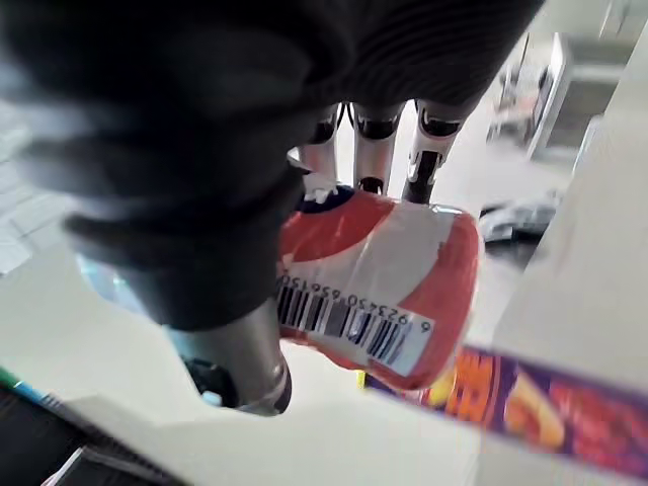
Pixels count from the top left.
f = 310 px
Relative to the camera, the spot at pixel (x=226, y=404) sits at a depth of 83 mm.
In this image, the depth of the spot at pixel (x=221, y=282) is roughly 64 mm.
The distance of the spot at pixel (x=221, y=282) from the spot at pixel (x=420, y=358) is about 60 mm.
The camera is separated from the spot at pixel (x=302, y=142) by 62 mm.
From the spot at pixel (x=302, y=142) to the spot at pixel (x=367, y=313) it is 53 mm.
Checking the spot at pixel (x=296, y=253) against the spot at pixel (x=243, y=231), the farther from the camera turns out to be the spot at pixel (x=296, y=253).
